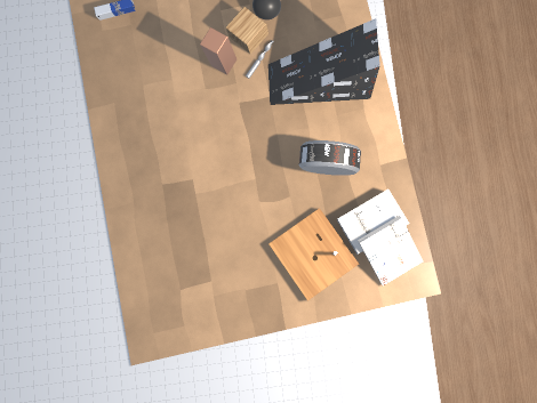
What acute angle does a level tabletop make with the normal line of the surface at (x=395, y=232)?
58°

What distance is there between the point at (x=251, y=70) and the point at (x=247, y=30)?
0.061 m

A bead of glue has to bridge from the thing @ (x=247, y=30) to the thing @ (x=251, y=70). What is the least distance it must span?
0.010 m

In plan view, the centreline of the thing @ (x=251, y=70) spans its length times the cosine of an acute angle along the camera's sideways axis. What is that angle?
57°

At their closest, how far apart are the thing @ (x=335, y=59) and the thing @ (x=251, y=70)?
0.011 m

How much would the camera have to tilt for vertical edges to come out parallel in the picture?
82°

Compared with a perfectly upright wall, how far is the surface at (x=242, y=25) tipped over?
90°

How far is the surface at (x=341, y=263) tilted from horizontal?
0°

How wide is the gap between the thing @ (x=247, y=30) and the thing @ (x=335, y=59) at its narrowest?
0.030 m

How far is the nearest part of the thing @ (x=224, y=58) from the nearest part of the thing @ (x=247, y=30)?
0.019 m

